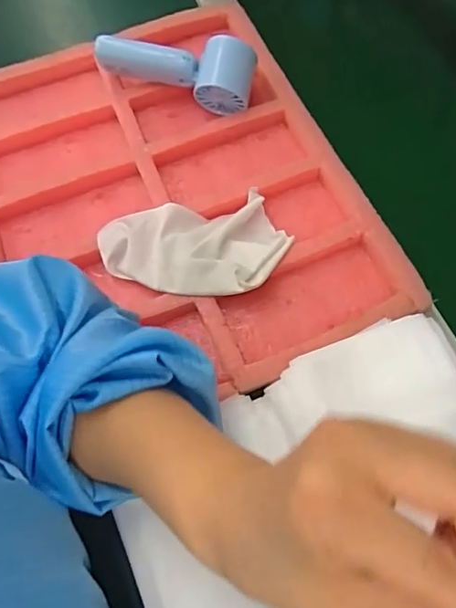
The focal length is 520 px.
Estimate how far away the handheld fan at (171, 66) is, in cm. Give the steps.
Opposite edges: (95, 58), (257, 58)
Physical span ≈ 16.3 cm
Span in pixels = 257 - 95 = 162 px
Distance = focal length * physical span / span in pixels = 520 * 16.3 / 162 = 52.3 cm
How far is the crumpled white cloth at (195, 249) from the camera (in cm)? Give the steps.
Opposite edges: (104, 267), (293, 236)
Physical span ≈ 16.4 cm
Span in pixels = sqrt((293 - 104)^2 + (267 - 236)^2) = 192 px
Distance = focal length * physical span / span in pixels = 520 * 16.4 / 192 = 44.4 cm
